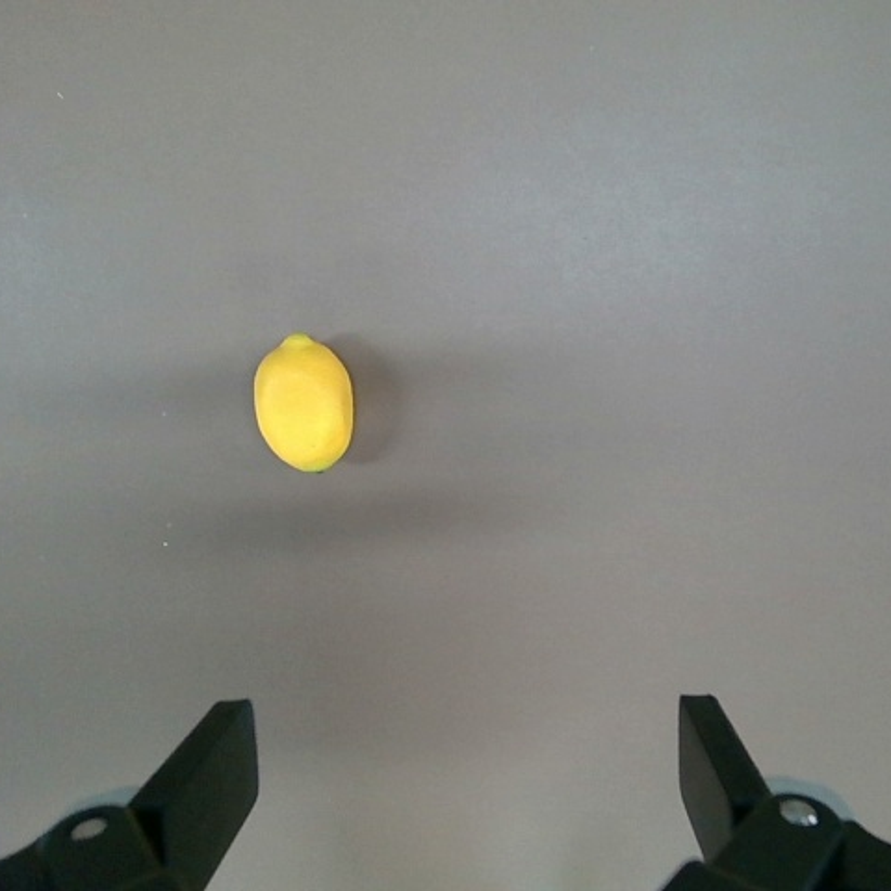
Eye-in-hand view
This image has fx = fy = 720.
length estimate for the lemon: 8.7 centimeters
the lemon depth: 44.7 centimeters
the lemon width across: 6.0 centimeters
